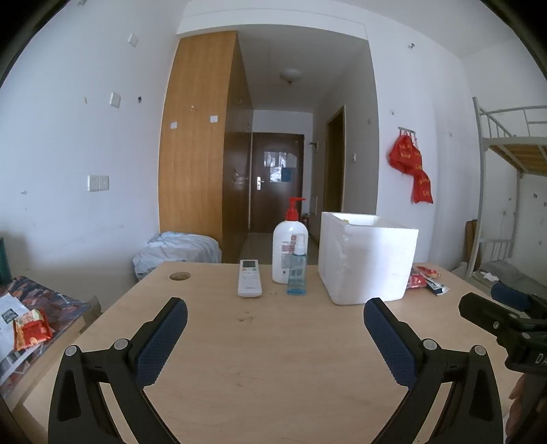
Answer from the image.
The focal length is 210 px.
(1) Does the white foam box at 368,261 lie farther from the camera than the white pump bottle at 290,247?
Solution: Nope
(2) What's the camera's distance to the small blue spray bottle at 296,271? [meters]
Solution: 0.429
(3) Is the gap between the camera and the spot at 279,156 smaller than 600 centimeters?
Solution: Yep
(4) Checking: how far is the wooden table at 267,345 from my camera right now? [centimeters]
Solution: 28.3
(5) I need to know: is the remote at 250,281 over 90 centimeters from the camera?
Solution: Nope
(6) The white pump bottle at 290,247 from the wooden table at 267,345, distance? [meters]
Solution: 0.229
